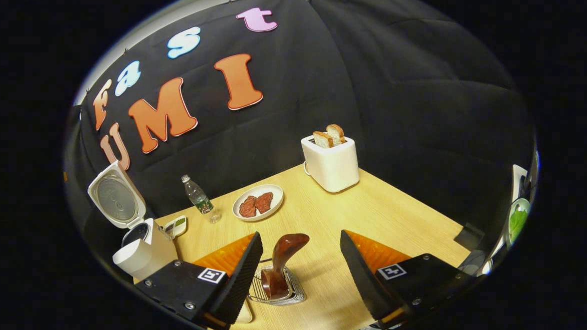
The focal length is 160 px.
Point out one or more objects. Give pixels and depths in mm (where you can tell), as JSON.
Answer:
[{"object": "wire chopstick holder", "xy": [298, 296]}, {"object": "light wooden tabletop", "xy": [376, 215], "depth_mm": 331}, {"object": "dark reddish-brown wooden spoon", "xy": [282, 260]}]

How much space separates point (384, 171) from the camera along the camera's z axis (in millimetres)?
786

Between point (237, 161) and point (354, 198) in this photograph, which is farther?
point (237, 161)

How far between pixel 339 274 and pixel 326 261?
0.150 feet

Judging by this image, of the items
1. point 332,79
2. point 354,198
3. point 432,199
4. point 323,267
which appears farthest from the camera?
point 332,79

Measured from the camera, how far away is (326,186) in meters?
0.467

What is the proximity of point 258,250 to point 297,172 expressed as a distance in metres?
0.566

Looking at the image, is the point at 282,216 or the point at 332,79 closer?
the point at 282,216

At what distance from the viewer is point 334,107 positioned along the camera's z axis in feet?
2.513

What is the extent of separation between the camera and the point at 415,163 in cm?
58.5

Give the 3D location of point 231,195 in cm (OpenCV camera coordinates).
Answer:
(-28.6, 15.8, 68.1)

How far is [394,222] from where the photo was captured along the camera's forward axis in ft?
0.945

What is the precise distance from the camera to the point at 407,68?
41.2 cm

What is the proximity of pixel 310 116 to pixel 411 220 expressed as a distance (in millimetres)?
662

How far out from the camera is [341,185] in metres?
0.449

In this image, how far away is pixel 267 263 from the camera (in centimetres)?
29.0

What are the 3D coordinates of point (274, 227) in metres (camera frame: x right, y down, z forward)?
(-0.053, 0.197, 0.409)

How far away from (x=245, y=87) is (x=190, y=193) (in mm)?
543
